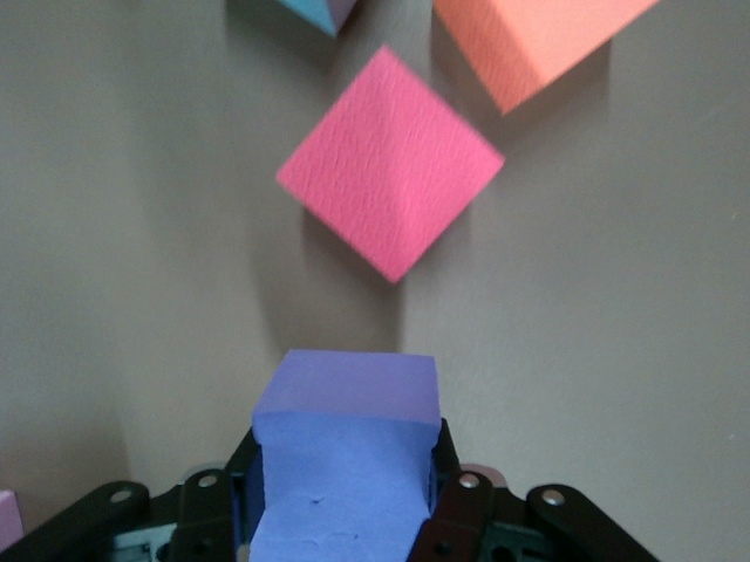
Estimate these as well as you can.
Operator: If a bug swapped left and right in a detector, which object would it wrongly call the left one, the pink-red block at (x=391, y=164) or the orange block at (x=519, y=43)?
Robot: The orange block
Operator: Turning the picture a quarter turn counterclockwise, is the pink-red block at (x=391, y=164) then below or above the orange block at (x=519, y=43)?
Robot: Below
